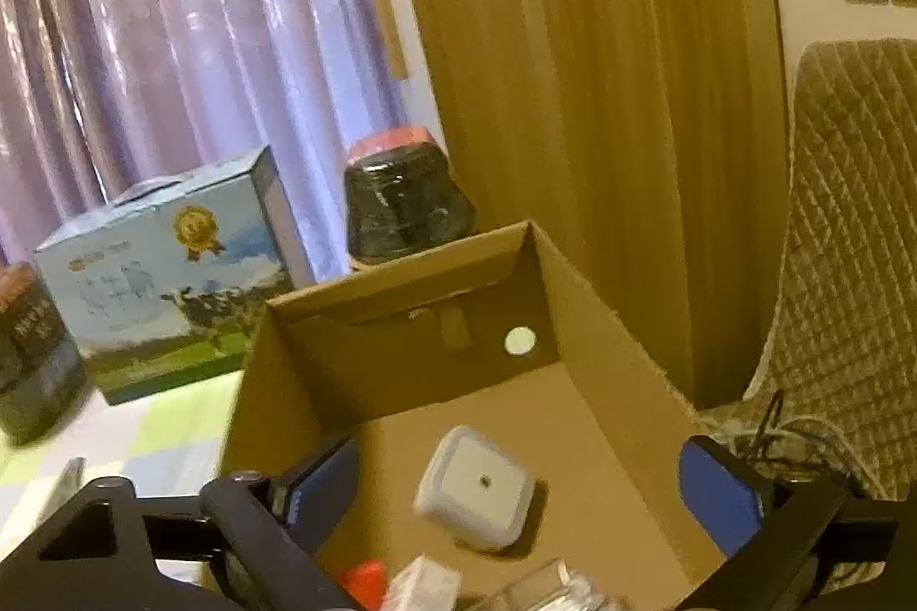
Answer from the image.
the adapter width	6.9 cm
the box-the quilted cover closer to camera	the box
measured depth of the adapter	35.4 cm
